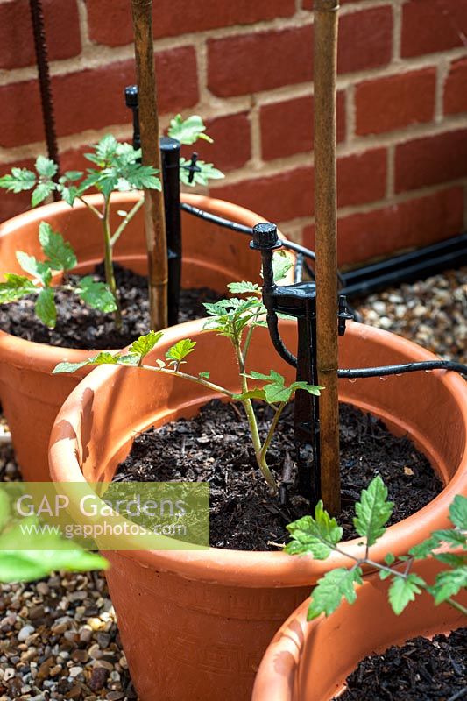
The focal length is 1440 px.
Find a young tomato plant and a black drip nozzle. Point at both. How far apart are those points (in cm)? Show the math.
Young tomato plant: pixel (240, 340), depth: about 121.2 cm
Black drip nozzle: pixel (305, 357), depth: about 115.0 cm
Difference in the image plane: about 5.3 cm
Depth difference = 121.2 - 115.0 = 6.2 cm
Distance = sqrt(difference in the image plane^2 + depth difference^2) = sqrt(5.3^2 + 6.2^2) = 8.2 cm
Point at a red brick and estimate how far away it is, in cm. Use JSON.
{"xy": [396, 226], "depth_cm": 192.9}
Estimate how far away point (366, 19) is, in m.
1.735
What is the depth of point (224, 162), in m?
1.725
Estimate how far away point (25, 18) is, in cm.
151.2
